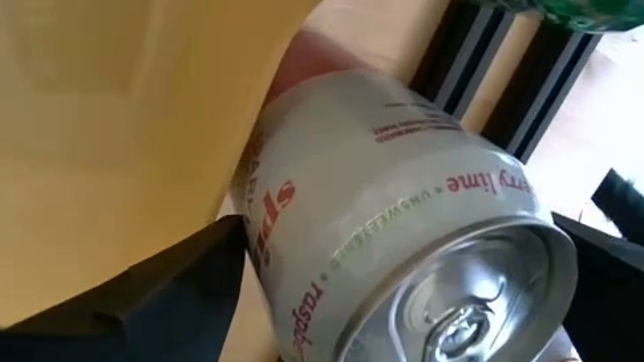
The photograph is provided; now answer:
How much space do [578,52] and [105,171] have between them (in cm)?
20.8

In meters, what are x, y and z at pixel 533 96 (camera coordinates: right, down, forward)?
(0.098, -0.040, 0.194)

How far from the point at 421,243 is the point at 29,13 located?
0.132 meters

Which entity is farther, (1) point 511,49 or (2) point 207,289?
(1) point 511,49

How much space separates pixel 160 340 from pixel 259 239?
0.100 ft

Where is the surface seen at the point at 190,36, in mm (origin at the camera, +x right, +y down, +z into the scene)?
(-41, -46, 138)

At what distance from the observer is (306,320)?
82 mm

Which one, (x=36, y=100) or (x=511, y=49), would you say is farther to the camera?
(x=511, y=49)

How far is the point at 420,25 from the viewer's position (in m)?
0.169

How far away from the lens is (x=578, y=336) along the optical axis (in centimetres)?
8.8

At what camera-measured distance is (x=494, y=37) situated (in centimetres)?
17.4

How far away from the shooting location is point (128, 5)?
5.37 inches

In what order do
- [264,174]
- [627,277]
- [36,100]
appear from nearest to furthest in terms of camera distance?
[627,277] → [264,174] → [36,100]

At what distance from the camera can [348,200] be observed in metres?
0.082

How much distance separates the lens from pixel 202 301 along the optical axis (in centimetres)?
8.5

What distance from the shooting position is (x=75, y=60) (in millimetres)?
140

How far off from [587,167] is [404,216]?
0.221 metres

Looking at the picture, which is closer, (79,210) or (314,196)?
(314,196)

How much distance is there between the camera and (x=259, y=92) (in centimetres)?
9.8

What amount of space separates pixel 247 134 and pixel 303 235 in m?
0.031

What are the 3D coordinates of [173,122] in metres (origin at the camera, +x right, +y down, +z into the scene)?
(-0.050, -0.020, 0.150)

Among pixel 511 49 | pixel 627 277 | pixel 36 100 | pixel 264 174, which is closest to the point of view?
pixel 627 277

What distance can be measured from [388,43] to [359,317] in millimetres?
124
